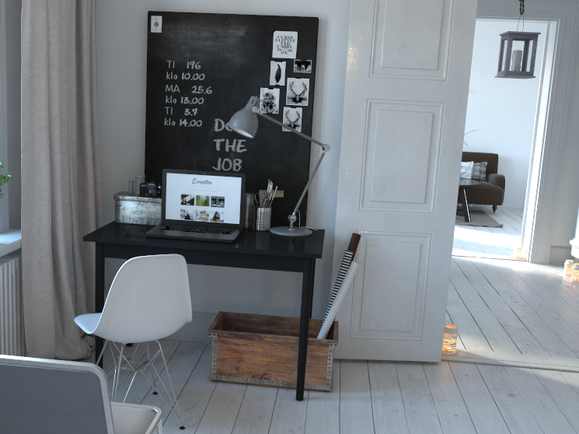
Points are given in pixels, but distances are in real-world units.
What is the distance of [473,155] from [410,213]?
279 inches

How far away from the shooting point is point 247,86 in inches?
151

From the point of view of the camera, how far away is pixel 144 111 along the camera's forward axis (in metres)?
3.97

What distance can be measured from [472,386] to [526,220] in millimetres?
3778

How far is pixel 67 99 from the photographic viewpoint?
3.43m

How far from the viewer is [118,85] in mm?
3953

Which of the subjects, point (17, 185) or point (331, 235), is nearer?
point (17, 185)

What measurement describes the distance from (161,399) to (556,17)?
5.25 metres

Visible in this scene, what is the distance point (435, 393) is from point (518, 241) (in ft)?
16.1

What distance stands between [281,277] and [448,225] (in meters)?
0.99

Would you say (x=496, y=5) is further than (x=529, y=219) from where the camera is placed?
No

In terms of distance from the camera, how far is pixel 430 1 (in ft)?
12.0

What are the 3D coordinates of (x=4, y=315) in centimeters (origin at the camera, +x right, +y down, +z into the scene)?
(-134, 46, 318)

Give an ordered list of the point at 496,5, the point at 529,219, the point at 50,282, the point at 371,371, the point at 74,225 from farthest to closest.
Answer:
the point at 529,219 > the point at 496,5 > the point at 371,371 > the point at 74,225 > the point at 50,282

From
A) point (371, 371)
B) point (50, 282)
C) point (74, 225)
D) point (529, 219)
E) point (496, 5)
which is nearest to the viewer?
point (50, 282)

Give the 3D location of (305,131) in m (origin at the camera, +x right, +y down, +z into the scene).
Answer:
(0.09, -0.48, 3.86)

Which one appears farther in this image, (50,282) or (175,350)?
(175,350)

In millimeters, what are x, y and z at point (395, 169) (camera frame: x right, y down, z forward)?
(575, -256, 3790)

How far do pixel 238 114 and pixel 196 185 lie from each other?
0.47m

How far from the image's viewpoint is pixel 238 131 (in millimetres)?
3532

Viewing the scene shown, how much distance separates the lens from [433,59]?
146 inches

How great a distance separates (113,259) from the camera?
4.13 m

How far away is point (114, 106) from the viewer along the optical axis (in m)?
3.97
